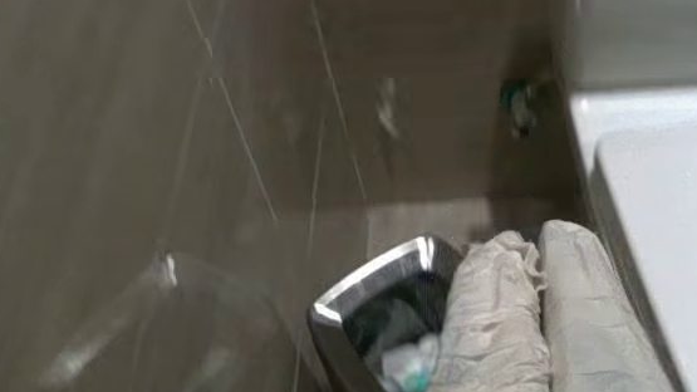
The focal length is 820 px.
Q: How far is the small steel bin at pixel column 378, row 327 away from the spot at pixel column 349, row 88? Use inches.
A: ~16 in.
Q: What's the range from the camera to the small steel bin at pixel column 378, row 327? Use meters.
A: ~0.88 m.
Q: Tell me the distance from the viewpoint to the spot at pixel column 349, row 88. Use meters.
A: ~1.15 m.
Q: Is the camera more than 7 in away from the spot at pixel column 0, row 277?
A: Yes.
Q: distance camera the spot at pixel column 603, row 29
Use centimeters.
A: ~71 cm.
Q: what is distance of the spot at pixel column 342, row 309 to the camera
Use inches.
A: ~33 in.
